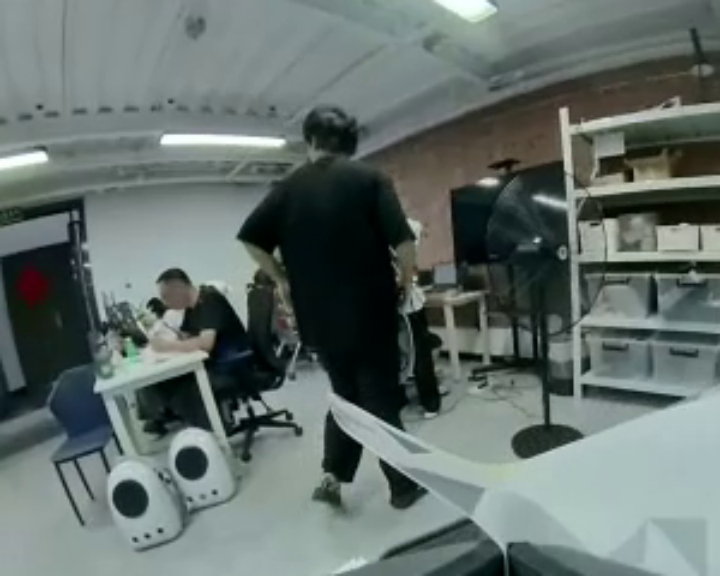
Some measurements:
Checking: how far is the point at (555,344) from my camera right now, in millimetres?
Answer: about 2234 mm
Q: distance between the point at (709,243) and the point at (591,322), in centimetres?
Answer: about 88.5 cm
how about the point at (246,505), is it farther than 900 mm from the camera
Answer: yes
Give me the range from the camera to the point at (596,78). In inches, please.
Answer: about 92.0 in
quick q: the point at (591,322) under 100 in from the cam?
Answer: yes
